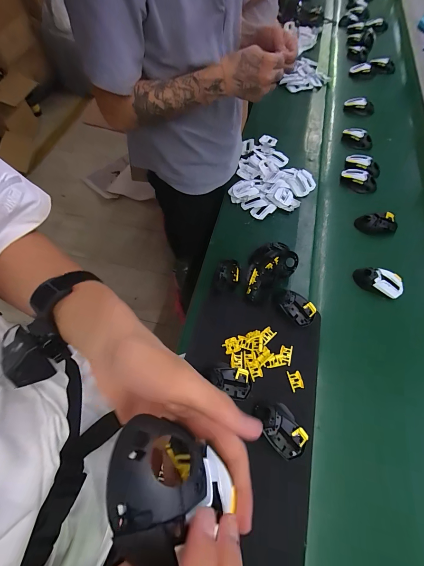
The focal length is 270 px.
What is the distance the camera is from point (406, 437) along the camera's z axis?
0.600 meters

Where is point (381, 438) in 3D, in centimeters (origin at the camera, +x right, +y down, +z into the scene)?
(40.9, 37.5, 61.9)

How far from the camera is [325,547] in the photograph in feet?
1.755

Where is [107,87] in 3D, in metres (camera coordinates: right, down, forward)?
(-0.195, -0.366, 0.512)

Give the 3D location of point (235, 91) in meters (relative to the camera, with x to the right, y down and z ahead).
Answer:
(0.049, -0.390, 0.543)

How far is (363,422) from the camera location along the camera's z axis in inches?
25.41

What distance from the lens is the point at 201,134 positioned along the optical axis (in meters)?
0.698

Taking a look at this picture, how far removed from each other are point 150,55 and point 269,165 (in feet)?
1.721

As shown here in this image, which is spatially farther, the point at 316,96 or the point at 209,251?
the point at 316,96

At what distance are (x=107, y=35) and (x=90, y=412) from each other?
0.557m

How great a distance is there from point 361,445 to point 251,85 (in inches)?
33.07

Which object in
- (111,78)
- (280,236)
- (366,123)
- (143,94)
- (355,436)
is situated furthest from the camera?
(366,123)

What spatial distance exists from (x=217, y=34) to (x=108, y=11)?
268 mm

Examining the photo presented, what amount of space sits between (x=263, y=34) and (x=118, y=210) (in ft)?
5.079

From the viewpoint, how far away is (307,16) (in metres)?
1.524

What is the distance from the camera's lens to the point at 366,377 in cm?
66.3

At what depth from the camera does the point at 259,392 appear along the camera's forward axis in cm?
57.5

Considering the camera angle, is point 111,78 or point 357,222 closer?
point 111,78

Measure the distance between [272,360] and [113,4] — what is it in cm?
69.2

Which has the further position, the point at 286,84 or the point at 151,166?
the point at 286,84

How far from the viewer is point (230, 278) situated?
0.722 m

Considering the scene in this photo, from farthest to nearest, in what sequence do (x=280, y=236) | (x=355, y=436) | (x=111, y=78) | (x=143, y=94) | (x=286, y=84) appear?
(x=286, y=84)
(x=280, y=236)
(x=355, y=436)
(x=143, y=94)
(x=111, y=78)

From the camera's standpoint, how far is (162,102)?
0.546 meters
